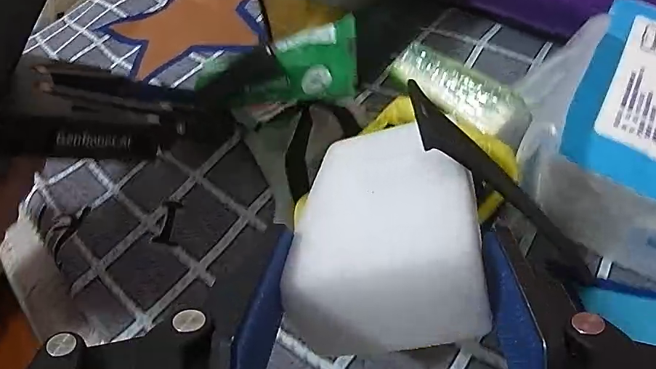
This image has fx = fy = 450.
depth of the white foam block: 0.096 meters
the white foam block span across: 0.046 meters
